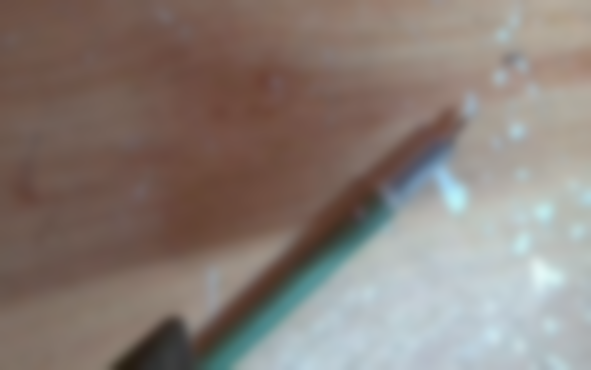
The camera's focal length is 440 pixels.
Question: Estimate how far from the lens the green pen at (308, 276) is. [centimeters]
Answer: About 16.4 cm from the camera.

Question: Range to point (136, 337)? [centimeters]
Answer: Looks like 17.3 cm.

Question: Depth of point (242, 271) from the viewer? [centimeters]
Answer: 17.2 cm, roughly.

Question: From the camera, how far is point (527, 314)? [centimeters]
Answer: I'd estimate 18.1 cm.

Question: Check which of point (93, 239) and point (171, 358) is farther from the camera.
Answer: Farther: point (93, 239)

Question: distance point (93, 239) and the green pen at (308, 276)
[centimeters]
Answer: It comes to 7.0 cm.

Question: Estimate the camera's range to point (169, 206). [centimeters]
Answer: Its depth is about 16.8 cm.

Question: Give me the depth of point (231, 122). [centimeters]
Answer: Roughly 16.5 cm from the viewpoint.

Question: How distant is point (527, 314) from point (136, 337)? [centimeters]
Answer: The distance is about 14.6 cm.

